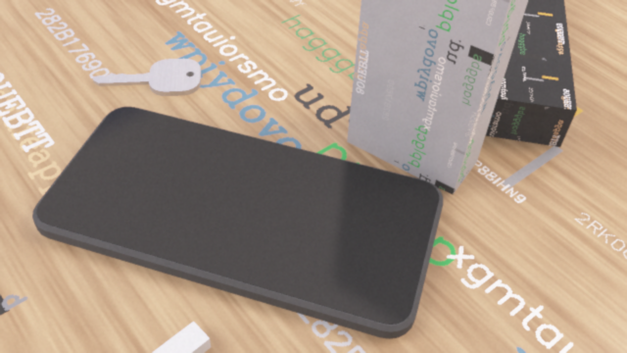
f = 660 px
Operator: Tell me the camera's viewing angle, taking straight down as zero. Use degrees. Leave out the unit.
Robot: 42
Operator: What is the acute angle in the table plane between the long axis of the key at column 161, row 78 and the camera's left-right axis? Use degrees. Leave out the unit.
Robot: 6
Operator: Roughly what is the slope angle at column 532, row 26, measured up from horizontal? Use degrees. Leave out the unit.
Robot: 0
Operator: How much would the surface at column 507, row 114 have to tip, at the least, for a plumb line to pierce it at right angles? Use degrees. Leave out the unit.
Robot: 90
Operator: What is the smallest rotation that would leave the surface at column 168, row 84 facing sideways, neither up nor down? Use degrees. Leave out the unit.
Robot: 90
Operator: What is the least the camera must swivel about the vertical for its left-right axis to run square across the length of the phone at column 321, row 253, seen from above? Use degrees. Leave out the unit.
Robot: 75
